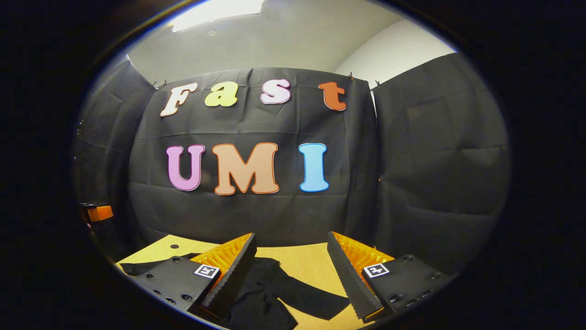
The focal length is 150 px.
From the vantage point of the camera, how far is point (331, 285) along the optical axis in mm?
378

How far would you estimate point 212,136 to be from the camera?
2.450ft

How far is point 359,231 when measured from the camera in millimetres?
827

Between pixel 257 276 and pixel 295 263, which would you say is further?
pixel 295 263

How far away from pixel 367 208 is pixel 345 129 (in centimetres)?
56.6

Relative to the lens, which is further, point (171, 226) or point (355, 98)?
point (355, 98)

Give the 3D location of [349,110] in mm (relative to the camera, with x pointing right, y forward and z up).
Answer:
(401, 854, 518)

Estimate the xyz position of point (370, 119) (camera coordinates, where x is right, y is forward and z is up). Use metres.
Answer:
(0.557, 0.861, 0.465)

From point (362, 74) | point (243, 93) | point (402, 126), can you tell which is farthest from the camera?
point (362, 74)

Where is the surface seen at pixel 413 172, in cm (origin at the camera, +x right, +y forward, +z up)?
(67.0, 61.4, 4.5)

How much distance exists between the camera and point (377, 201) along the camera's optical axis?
0.855 metres

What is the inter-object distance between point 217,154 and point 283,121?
41.6cm

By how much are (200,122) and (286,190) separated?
69.8 centimetres

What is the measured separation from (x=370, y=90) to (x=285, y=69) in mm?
694

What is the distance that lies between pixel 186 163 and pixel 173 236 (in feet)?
1.778

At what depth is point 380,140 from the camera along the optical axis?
0.847 meters

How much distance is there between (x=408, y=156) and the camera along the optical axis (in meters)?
0.644

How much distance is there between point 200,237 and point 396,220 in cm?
115.7

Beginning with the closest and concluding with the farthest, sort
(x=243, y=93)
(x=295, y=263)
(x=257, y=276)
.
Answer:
(x=257, y=276), (x=295, y=263), (x=243, y=93)

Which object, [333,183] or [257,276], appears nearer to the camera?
[257,276]

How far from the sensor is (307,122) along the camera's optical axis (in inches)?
31.97

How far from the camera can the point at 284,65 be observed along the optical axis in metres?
1.699

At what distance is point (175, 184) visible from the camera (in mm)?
704
